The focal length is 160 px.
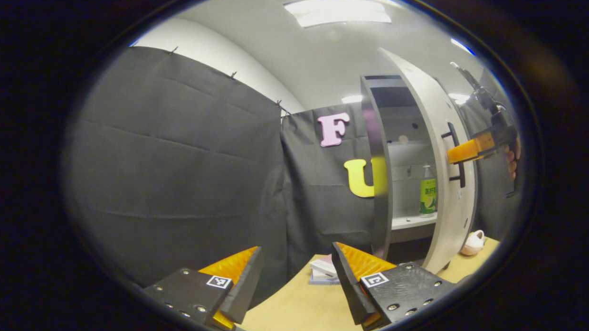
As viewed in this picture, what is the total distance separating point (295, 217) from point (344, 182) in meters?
0.47

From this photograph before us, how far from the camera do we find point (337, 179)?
1065mm

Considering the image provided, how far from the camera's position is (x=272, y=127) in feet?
4.59

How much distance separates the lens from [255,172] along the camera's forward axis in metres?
1.05

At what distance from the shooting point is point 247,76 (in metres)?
1.85

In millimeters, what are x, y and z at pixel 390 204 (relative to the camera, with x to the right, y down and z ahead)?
(303, 139, 393)

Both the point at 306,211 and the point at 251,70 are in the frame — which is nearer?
the point at 306,211

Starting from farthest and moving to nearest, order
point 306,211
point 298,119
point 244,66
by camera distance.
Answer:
point 244,66 → point 298,119 → point 306,211

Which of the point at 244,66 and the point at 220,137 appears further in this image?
the point at 244,66

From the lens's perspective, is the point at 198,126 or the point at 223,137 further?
the point at 223,137

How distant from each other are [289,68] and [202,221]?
124.40 inches

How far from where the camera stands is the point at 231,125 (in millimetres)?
955

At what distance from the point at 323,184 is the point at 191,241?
948 millimetres

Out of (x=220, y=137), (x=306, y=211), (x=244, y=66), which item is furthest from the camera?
(x=244, y=66)

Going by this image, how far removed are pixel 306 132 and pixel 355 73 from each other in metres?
2.37

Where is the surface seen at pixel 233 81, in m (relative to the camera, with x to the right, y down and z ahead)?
(-0.507, -0.804, 1.018)

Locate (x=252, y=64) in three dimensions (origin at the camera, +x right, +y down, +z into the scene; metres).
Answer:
(-0.716, -1.999, 2.006)

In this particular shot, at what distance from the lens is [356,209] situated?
929mm

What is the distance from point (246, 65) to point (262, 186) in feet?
7.26

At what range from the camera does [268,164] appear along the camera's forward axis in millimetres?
1198

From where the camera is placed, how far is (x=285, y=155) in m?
1.32

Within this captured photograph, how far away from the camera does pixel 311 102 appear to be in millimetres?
3748

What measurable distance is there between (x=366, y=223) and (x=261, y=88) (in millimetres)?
2520
